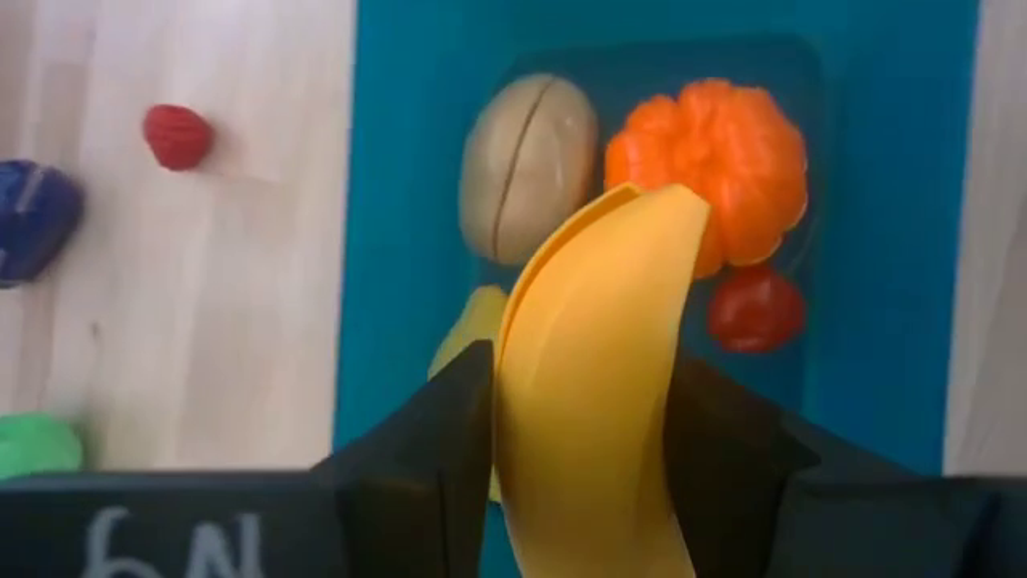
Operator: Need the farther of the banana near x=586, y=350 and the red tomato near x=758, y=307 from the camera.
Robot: The red tomato is farther.
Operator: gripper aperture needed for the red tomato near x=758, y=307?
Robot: I'd put it at 2.5 cm.
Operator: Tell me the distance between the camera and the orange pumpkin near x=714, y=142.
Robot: Estimated at 13.1 cm.
